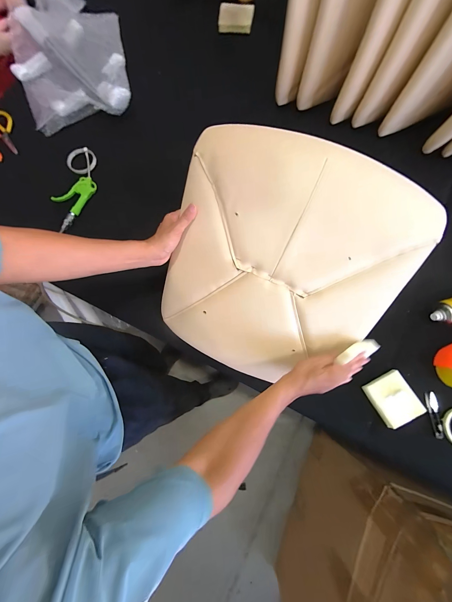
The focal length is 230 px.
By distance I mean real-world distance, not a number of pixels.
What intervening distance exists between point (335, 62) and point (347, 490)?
1.428 m

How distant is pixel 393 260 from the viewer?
1.281 ft

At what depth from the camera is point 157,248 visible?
45.5cm

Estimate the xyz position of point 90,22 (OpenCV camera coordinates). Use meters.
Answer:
(-0.461, -0.954, 0.777)

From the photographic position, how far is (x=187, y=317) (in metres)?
0.550

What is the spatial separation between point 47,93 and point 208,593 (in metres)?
2.183

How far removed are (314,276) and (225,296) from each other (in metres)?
0.196

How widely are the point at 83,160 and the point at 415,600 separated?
1442 mm

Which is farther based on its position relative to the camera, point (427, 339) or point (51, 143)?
point (51, 143)

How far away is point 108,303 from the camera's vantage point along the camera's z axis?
0.635 m

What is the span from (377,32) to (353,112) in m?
0.178

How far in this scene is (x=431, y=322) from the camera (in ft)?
1.933

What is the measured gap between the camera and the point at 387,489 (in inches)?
26.81

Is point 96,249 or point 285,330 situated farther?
point 285,330

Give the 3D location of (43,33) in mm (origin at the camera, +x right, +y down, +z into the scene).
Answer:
(-600, -883, 752)

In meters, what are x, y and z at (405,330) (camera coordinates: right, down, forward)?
(0.480, 0.078, 0.592)

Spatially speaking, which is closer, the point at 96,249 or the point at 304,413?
the point at 96,249

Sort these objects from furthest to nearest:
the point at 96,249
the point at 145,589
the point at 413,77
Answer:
1. the point at 413,77
2. the point at 96,249
3. the point at 145,589

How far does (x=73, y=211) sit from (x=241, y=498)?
1.484 m

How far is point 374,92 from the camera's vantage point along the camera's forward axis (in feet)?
2.032

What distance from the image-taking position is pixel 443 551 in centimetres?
50.3

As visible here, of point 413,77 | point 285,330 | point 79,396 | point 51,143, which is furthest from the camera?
point 51,143

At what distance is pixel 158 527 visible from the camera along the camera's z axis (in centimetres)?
22.1
